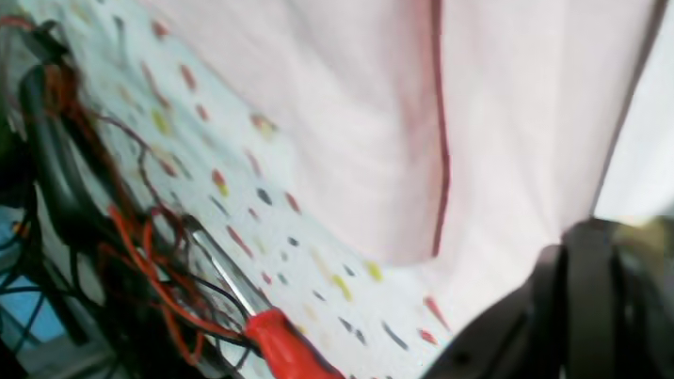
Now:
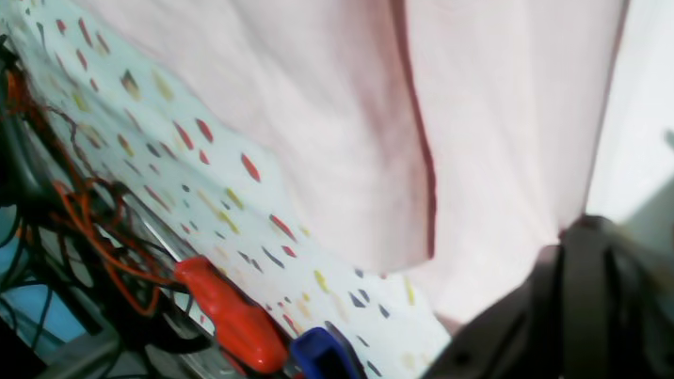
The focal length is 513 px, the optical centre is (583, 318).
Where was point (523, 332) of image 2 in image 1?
on the gripper
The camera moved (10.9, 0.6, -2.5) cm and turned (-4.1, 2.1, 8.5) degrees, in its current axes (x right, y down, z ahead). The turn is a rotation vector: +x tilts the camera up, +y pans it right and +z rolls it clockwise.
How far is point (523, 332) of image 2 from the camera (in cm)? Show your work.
In image 1: it moves with the camera, so can't triangulate
Depth ≈ 9.2 cm
